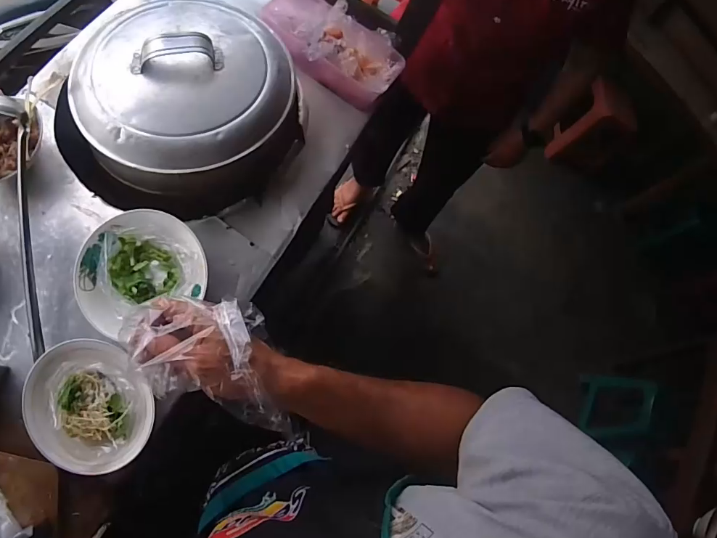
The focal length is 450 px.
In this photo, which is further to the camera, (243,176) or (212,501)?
(243,176)

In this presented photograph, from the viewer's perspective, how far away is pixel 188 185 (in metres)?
0.622

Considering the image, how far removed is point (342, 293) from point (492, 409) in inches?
50.05

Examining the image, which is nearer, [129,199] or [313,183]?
[129,199]

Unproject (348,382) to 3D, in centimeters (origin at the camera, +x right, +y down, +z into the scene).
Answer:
(-0.6, 10.0, 38.6)

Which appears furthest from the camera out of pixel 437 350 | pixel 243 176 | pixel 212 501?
pixel 437 350

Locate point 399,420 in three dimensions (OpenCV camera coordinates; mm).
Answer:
(42, 138, 394)

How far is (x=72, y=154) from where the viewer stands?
582mm

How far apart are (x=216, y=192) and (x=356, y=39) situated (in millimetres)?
378

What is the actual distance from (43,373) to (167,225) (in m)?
0.255

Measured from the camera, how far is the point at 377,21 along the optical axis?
2.261 ft

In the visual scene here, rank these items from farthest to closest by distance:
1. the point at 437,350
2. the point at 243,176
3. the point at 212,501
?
1. the point at 437,350
2. the point at 243,176
3. the point at 212,501

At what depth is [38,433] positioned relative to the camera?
0.418 meters

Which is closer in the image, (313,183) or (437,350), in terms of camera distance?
(313,183)

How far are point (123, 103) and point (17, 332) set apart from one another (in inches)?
14.53

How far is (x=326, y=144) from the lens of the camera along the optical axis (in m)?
0.719

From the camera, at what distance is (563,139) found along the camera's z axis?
2064 millimetres

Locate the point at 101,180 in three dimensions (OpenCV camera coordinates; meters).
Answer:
(-0.384, -0.136, 0.587)

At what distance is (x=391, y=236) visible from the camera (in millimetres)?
1795

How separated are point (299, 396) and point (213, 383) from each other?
0.248 ft

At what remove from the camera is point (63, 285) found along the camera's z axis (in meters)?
0.542

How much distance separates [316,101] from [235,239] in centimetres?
28.7

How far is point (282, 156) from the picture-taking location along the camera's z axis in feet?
2.231
